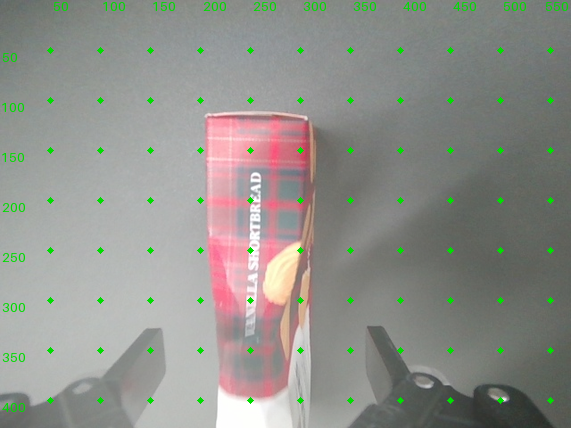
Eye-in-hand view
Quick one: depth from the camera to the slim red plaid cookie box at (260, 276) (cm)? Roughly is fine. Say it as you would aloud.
fourteen centimetres
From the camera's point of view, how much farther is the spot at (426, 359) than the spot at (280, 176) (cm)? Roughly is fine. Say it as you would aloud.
twelve centimetres
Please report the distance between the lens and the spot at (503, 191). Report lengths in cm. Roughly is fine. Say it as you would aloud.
twenty-three centimetres
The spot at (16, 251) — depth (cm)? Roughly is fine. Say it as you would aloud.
twenty-seven centimetres
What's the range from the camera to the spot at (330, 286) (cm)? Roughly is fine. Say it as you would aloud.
twenty-five centimetres
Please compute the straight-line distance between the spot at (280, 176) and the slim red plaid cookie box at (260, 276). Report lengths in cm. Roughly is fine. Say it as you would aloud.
four centimetres
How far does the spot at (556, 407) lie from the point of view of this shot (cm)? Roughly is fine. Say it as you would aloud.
twenty-five centimetres
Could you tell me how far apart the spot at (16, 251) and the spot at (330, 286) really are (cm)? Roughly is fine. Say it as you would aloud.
twenty-four centimetres
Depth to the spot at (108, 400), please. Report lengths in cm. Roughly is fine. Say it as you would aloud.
ten centimetres
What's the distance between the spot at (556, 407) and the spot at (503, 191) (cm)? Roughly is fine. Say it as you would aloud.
seventeen centimetres
